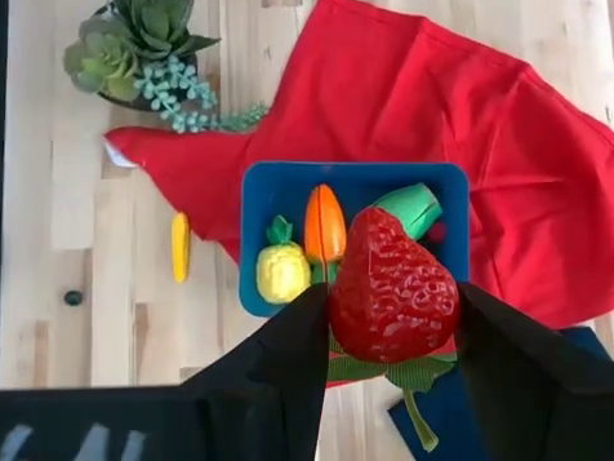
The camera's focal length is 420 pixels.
Prompt: The arm must reach the red strawberry at (392, 300), starting from the blue tupperware; which direction across the image is that, right or left?
Response: right

Prompt: Numbering the items starting from the image's left edge, which gets number 1, the red strawberry at (392, 300) or the blue tupperware?
Response: the blue tupperware

Prompt: If the camera focused exactly on the red strawberry at (392, 300), would the blue tupperware be blurred because it lies in front of the focus or behind the focus?
Response: behind the focus

